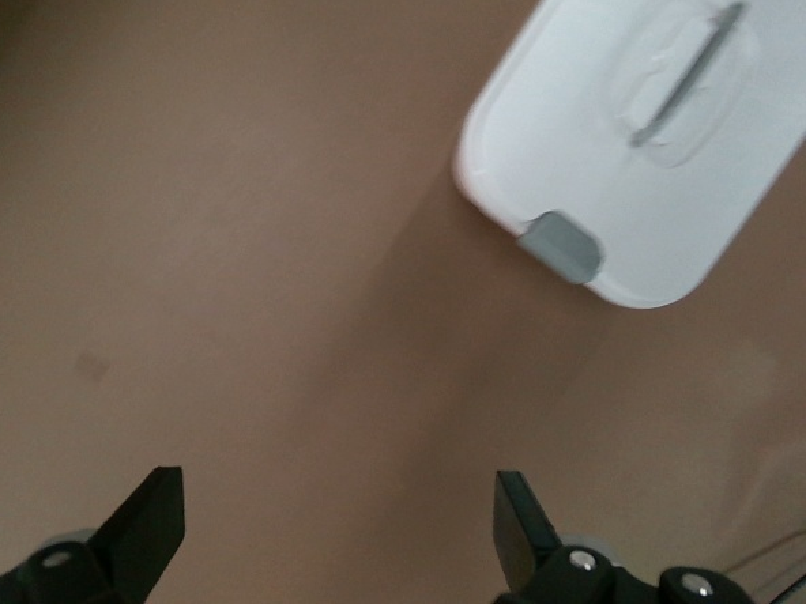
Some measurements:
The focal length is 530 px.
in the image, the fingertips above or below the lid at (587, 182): below
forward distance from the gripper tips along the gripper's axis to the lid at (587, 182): 25.9 cm
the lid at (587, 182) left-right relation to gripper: right
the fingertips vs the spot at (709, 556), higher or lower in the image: higher
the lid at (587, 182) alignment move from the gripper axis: right 17.6 cm, up 11.9 cm
